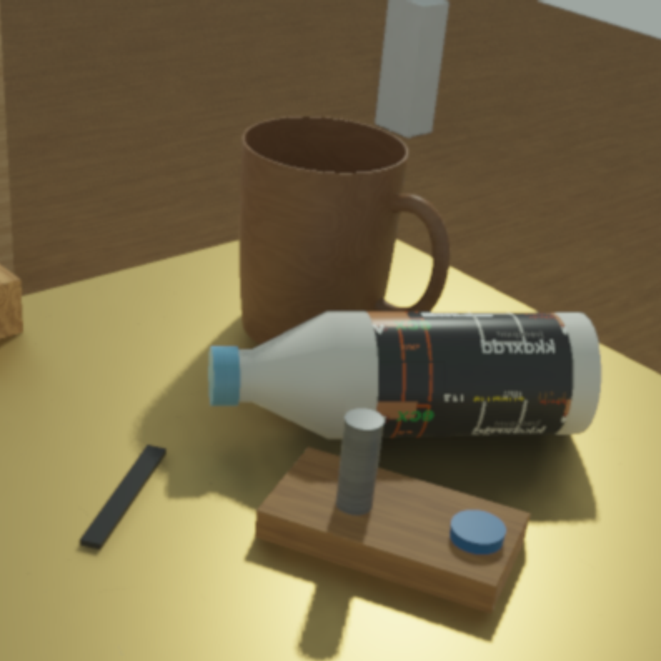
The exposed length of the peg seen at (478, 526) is 0.006 m.
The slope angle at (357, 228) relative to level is 89 deg.
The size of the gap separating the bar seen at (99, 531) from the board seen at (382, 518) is 0.060 m.
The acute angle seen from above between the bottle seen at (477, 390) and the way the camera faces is 78 deg.
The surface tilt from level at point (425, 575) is 89 deg.
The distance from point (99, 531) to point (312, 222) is 0.210 m.
